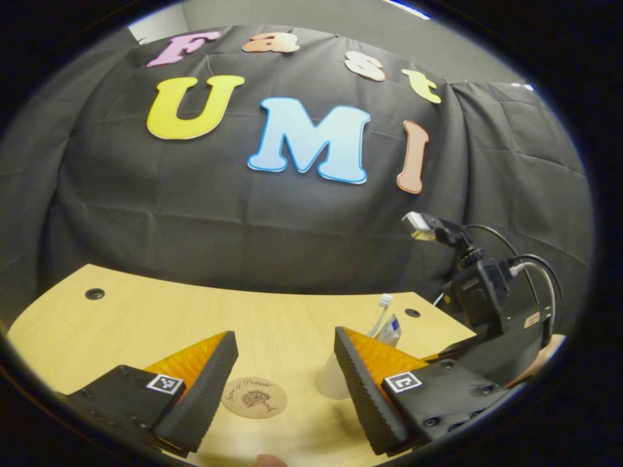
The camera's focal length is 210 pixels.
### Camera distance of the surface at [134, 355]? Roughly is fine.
19 cm.

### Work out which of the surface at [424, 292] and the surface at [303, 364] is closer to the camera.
The surface at [303, 364].

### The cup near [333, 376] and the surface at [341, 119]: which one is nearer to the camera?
The cup near [333, 376].

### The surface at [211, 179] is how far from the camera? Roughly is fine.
58 cm.

